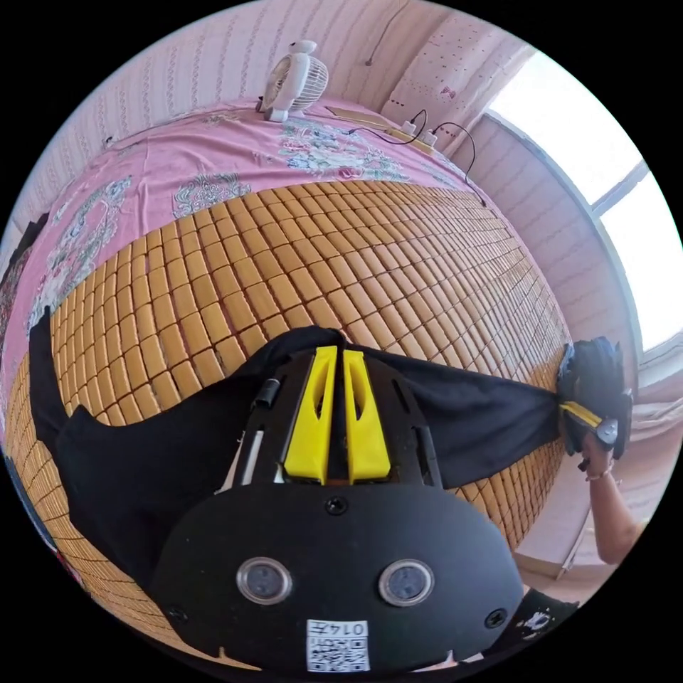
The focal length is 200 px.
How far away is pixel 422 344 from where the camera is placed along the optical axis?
0.388 m

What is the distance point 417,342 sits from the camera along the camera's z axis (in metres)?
0.387

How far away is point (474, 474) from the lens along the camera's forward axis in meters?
0.346

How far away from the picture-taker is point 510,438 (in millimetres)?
395
